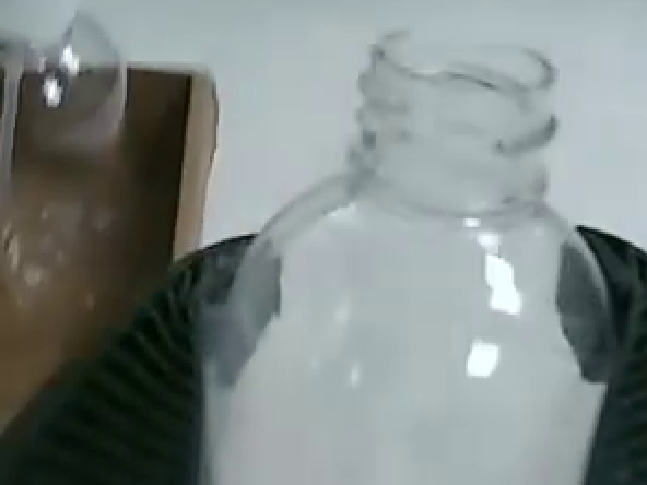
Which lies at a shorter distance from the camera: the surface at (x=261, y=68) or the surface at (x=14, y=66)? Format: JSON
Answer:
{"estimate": "surface at (x=14, y=66)"}
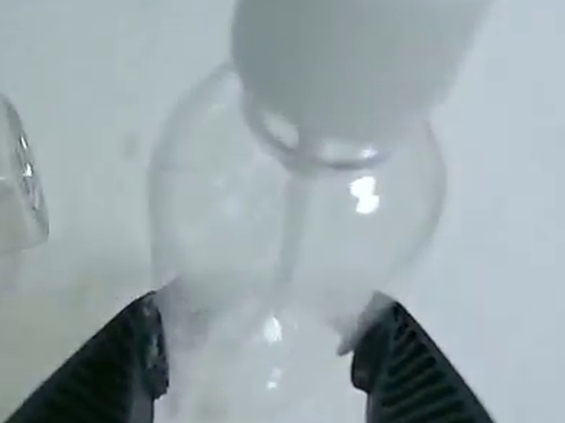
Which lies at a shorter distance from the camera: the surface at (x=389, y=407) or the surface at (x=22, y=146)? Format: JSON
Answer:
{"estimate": "surface at (x=389, y=407)"}
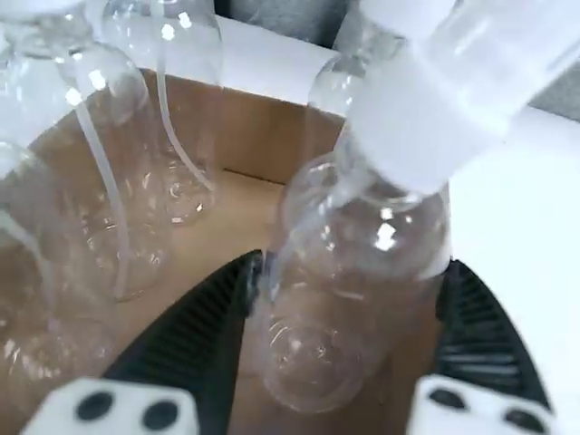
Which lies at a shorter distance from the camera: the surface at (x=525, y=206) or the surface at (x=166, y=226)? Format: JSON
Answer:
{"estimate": "surface at (x=166, y=226)"}
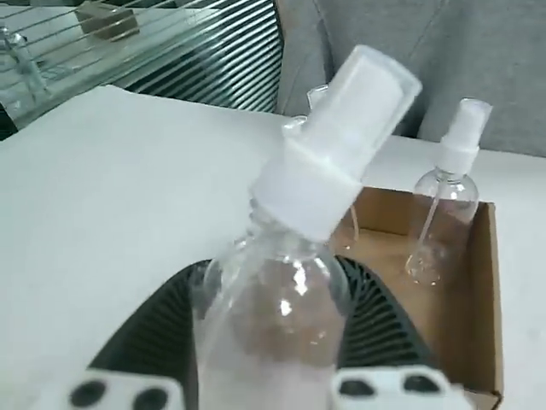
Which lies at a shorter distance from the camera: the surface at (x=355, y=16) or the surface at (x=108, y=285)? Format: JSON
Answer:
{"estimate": "surface at (x=108, y=285)"}
